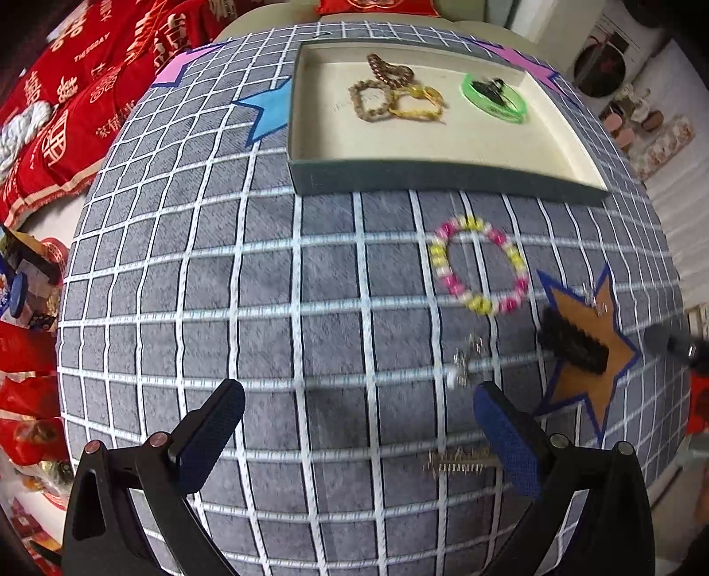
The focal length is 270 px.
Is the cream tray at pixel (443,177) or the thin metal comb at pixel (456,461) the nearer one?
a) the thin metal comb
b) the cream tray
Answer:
a) the thin metal comb
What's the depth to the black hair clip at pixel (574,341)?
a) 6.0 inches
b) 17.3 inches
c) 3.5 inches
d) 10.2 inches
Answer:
a) 6.0 inches
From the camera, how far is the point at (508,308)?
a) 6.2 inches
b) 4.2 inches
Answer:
a) 6.2 inches
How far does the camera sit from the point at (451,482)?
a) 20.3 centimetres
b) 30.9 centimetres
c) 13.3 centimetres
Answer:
c) 13.3 centimetres
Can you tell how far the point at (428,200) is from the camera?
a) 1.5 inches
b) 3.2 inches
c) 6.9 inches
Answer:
c) 6.9 inches
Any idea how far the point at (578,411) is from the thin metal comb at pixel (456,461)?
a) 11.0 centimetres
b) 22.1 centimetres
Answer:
a) 11.0 centimetres
